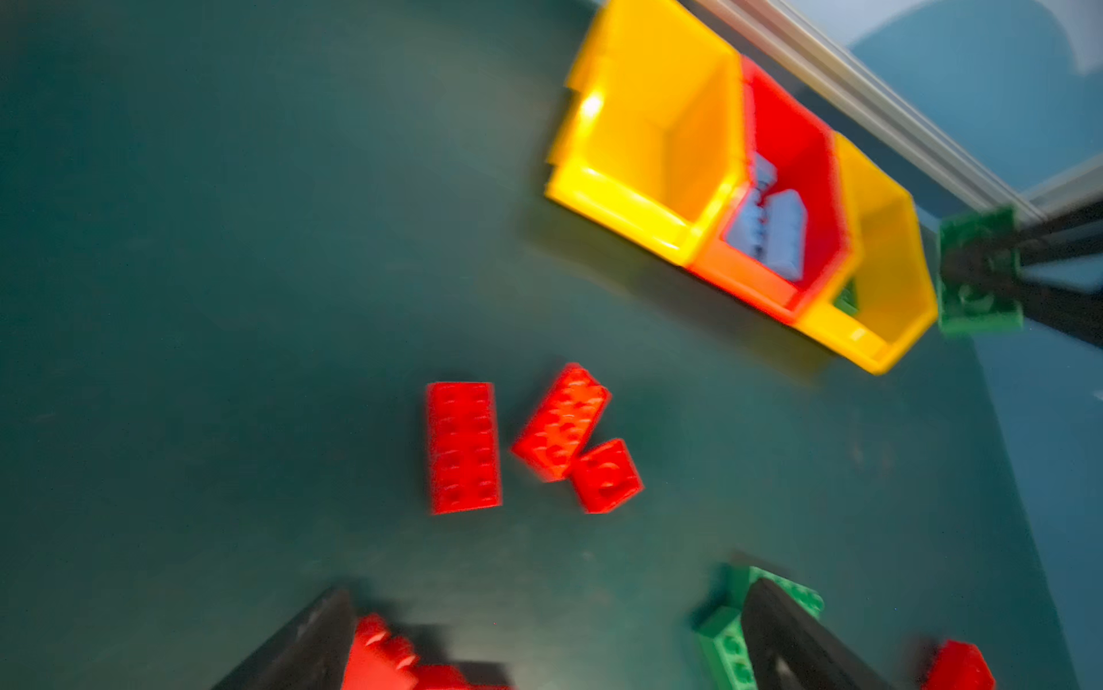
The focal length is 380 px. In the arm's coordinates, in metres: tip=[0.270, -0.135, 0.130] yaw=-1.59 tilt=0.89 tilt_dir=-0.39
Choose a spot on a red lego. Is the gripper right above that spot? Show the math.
Red lego: pixel (465, 470)
Where the gripper would land: (442, 555)
Error right in the image ~ 0.005 m
Error up in the image ~ 0.039 m
Image right, in the arm's axes = (cos(yaw), sin(yaw)) = (cos(-1.59), sin(-1.59)) = (-0.019, -1.000)
Image up, in the arm's axes = (-sin(yaw), cos(yaw)) = (1.000, -0.019)
Move = error right * image right + error up * image up = 0.005 * (-0.019, -1.000) + 0.039 * (1.000, -0.019) = (0.039, -0.006) m
Target = tip + move = (0.270, -0.135) + (0.039, -0.006) = (0.309, -0.141) m
Length of the move = sqrt(0.039**2 + (-0.006)**2) = 0.039 m
Lined up (within 0.02 m)? 0.039 >= 0.02, so no
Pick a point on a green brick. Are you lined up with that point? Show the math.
Green brick: pixel (971, 312)
Where the gripper would land: (442, 555)
Error right in the image ~ 0.249 m
Error up in the image ~ 0.116 m
Image right, in the arm's axes = (cos(yaw), sin(yaw)) = (cos(-1.59), sin(-1.59)) = (-0.019, -1.000)
Image up, in the arm's axes = (-sin(yaw), cos(yaw)) = (1.000, -0.019)
Move = error right * image right + error up * image up = 0.249 * (-0.019, -1.000) + 0.116 * (1.000, -0.019) = (0.111, -0.251) m
Target = tip + move = (0.270, -0.135) + (0.111, -0.251) = (0.381, -0.386) m
Length of the move = sqrt(0.111**2 + (-0.251)**2) = 0.274 m
Lined up (within 0.02 m)? 0.274 >= 0.02, so no
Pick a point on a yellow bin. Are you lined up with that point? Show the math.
Yellow bin: pixel (649, 152)
Where the gripper would land: (442, 555)
Error right in the image ~ 0.161 m
Error up in the image ~ 0.316 m
Image right, in the arm's axes = (cos(yaw), sin(yaw)) = (cos(-1.59), sin(-1.59)) = (-0.019, -1.000)
Image up, in the arm's axes = (-sin(yaw), cos(yaw)) = (1.000, -0.019)
Move = error right * image right + error up * image up = 0.161 * (-0.019, -1.000) + 0.316 * (1.000, -0.019) = (0.313, -0.167) m
Target = tip + move = (0.270, -0.135) + (0.313, -0.167) = (0.583, -0.302) m
Length of the move = sqrt(0.313**2 + (-0.167)**2) = 0.355 m
Lined up (within 0.02 m)? 0.355 >= 0.02, so no
